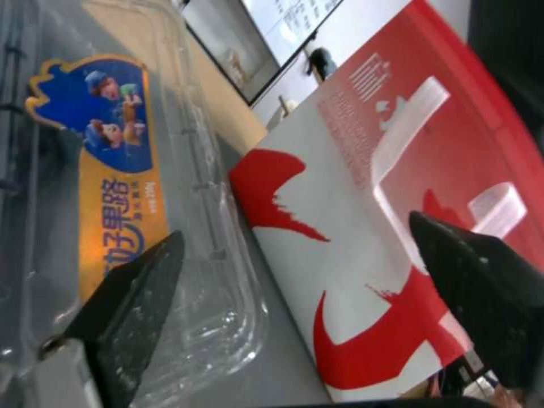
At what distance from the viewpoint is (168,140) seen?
0.30 metres

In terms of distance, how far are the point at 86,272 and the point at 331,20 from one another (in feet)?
10.52

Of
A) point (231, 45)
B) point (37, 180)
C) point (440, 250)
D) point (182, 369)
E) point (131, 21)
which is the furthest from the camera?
point (231, 45)

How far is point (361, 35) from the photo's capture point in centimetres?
307.0

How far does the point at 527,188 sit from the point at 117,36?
17.34 inches

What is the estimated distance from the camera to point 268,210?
1.164ft

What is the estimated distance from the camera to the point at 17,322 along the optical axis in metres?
0.12

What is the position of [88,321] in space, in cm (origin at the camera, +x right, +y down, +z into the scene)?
(-4.9, 2.3, 7.5)

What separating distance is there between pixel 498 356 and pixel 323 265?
256 mm

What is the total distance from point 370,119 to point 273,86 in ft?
10.01

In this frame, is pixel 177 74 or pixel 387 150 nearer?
pixel 387 150

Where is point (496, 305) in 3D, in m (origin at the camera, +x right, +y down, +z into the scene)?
(0.062, 0.019, 0.072)

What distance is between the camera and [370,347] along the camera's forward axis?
1.042 feet

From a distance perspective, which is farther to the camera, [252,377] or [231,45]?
[231,45]

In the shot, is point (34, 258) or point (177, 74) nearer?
point (34, 258)

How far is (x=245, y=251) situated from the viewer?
0.33m

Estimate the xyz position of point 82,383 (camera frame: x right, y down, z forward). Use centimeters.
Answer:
(-4.3, 3.1, 6.4)

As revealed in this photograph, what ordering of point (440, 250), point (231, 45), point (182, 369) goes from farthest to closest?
point (231, 45), point (182, 369), point (440, 250)

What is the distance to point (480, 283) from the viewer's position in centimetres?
7.7

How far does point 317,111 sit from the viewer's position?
1.105 ft

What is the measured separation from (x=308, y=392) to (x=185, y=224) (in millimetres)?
196

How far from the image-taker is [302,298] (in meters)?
0.34

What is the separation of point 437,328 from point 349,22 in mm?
3174
